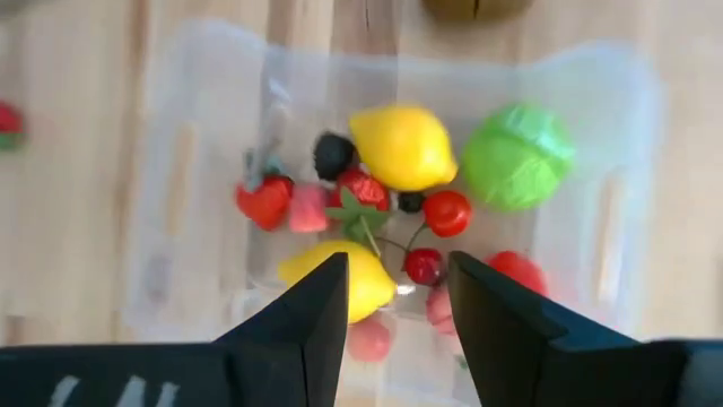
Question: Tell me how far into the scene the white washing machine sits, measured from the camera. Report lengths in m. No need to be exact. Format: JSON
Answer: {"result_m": null}

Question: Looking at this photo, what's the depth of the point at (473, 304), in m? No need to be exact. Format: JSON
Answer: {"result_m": 0.09}

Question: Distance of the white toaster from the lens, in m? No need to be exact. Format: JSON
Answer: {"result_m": null}

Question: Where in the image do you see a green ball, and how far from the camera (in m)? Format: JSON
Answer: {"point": [519, 157], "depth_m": 0.17}

